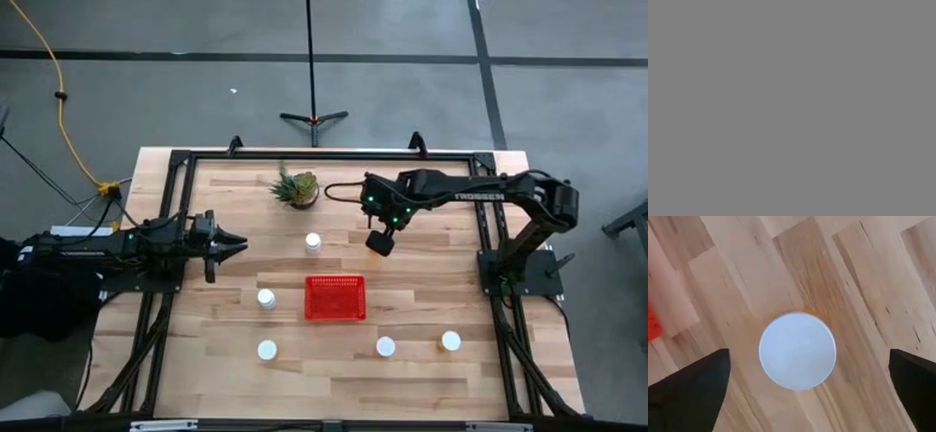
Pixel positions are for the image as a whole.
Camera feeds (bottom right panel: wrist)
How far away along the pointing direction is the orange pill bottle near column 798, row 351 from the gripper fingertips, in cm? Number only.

2.2

